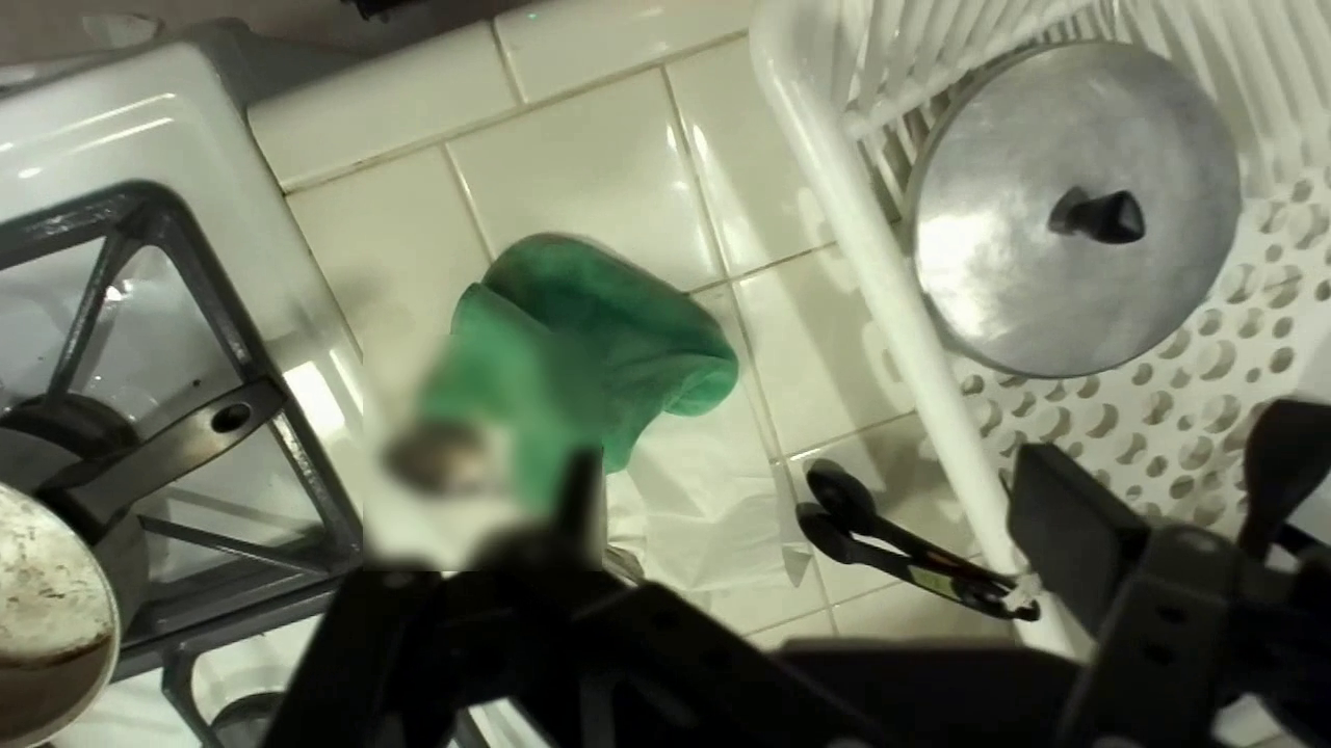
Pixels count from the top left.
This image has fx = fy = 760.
The camera is separated from the round silver lid at (1082, 207) by 13.5 in.
The camera is separated from the green towel at (625, 334) by 15.9 in.
The width of the round silver lid at (1082, 207) is 5.9 in.
